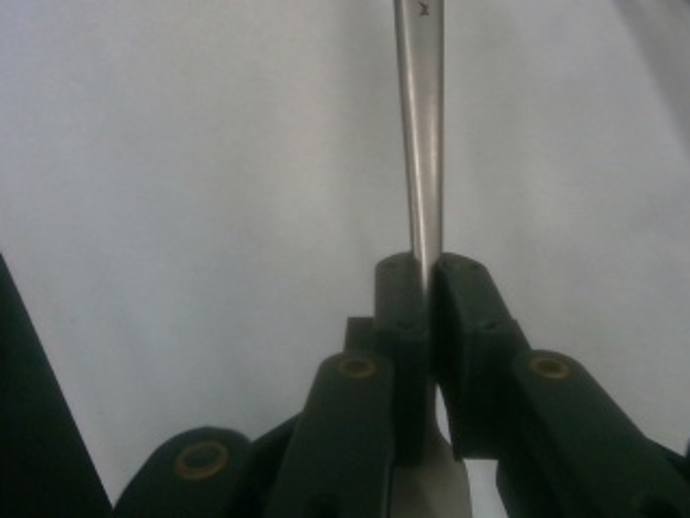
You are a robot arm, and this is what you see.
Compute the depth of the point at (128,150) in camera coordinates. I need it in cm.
Roughly 16.1 cm.
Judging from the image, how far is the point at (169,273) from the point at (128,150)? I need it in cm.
About 4.3 cm, straight-line.
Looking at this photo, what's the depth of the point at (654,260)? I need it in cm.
I'd estimate 14.2 cm.
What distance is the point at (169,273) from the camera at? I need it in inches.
That's 6.2 in.
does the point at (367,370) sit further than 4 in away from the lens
no
